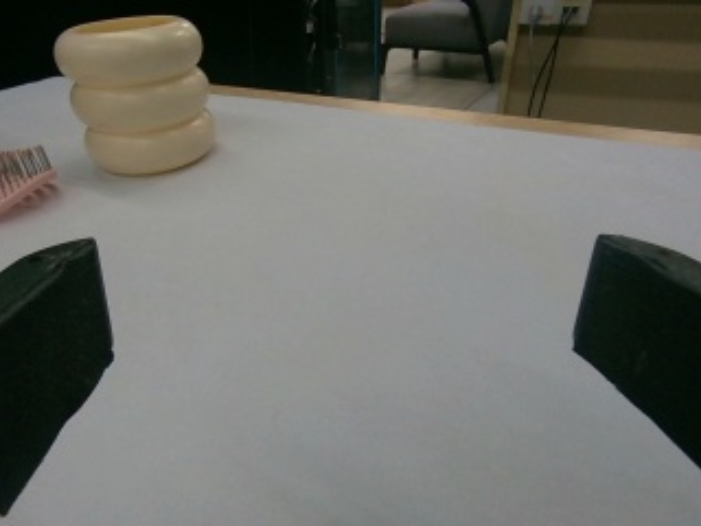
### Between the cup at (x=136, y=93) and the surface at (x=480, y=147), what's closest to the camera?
cup at (x=136, y=93)

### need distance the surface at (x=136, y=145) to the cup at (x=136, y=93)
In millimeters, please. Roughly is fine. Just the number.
37

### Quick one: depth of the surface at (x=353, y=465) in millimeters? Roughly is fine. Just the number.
149

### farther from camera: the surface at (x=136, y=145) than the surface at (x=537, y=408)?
yes

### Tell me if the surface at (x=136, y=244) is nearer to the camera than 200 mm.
no

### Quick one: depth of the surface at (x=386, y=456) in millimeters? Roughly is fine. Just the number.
152

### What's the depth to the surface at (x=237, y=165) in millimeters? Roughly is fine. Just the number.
365

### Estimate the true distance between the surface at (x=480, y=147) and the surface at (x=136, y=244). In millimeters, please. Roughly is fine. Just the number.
259

